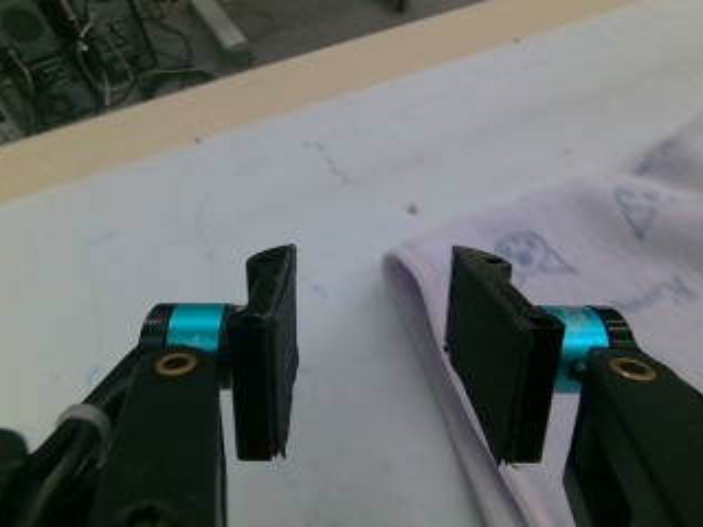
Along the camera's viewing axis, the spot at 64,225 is 22.4 cm out.
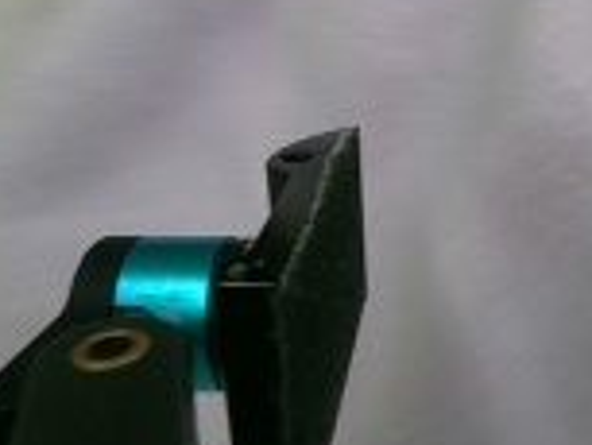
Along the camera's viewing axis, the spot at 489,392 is 18.3 cm out.
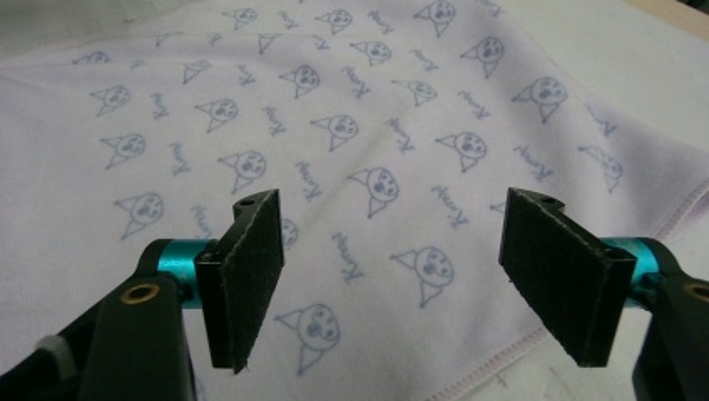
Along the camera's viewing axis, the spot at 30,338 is 16.8 cm out.
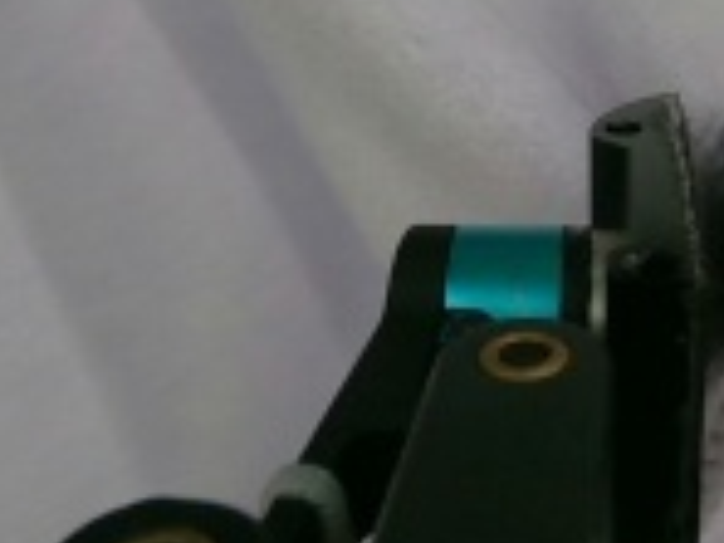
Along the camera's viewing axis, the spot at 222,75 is 23.4 cm out.
